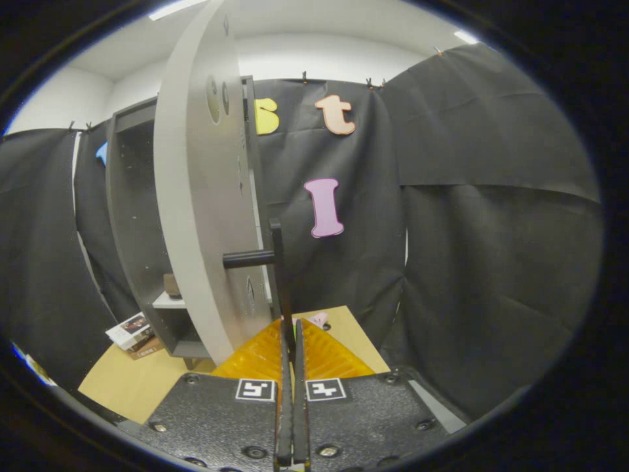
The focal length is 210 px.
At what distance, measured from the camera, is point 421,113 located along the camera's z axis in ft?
2.46

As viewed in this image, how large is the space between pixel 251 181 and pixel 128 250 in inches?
15.91

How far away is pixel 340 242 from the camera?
1.13 metres

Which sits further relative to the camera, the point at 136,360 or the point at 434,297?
the point at 434,297

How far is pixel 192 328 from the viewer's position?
2.039 feet

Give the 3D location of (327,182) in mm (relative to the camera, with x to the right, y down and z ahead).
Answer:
(72, -308, 1037)

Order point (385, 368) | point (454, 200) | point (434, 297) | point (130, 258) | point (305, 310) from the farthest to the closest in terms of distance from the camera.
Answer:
point (305, 310) > point (434, 297) > point (454, 200) > point (385, 368) > point (130, 258)

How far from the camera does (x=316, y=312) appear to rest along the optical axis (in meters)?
1.04

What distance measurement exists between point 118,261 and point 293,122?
4.144ft

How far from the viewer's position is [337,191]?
3.475 ft

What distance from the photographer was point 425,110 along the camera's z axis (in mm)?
716

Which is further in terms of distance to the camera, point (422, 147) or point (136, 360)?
point (422, 147)

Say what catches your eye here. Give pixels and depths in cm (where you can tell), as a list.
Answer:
- pale shelf [169,301]: 47.0 cm
- wooden table [138,387]
- black bar handle [276,262]
- grey shoe cabinet [138,216]: 46.7 cm

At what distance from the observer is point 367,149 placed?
1.05 metres

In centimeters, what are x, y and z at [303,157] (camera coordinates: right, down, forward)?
(-4.5, -45.4, 99.3)

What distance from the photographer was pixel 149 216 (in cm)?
52.6

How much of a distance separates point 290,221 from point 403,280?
2.684 feet

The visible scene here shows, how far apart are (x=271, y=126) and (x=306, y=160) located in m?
0.28
